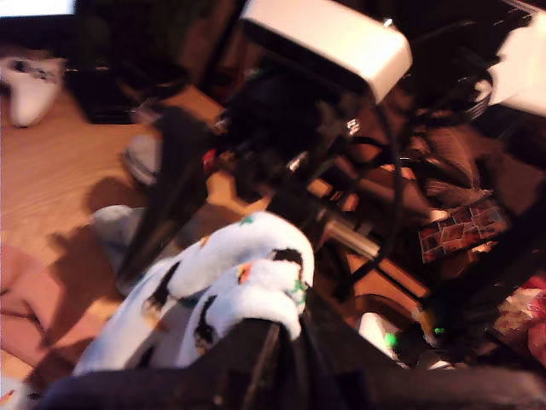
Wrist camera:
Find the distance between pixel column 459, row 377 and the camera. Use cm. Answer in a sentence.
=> Pixel column 459, row 377 sits about 5.5 cm away.
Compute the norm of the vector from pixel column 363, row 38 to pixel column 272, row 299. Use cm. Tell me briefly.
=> Looks like 11.7 cm.
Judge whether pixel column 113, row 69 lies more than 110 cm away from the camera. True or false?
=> False
